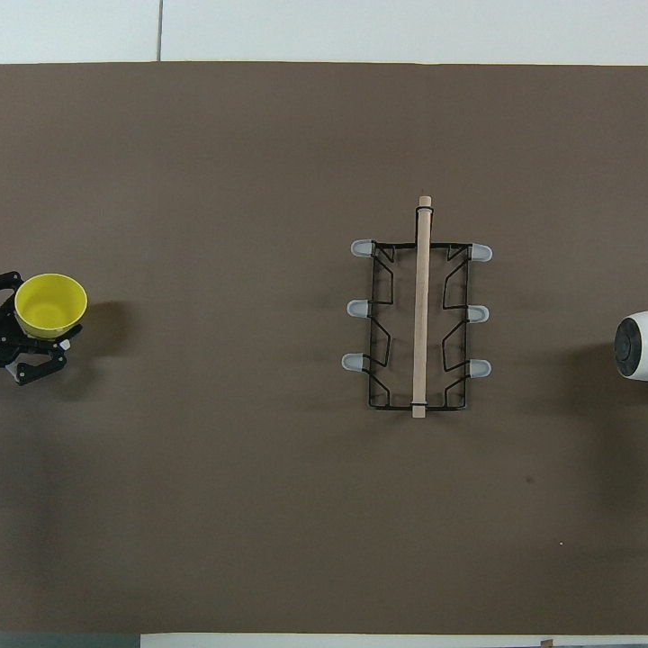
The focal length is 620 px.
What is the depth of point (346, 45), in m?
0.908
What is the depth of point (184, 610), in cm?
81.3
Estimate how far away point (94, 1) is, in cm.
91.8
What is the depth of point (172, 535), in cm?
82.0
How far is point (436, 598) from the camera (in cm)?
81.4
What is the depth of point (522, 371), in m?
0.849
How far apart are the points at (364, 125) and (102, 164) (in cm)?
37.8
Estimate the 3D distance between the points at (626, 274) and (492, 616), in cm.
50.0
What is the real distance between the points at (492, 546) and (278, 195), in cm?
56.9
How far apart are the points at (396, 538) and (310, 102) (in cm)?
62.4
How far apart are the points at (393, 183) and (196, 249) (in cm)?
29.6
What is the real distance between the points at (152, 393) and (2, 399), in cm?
20.4
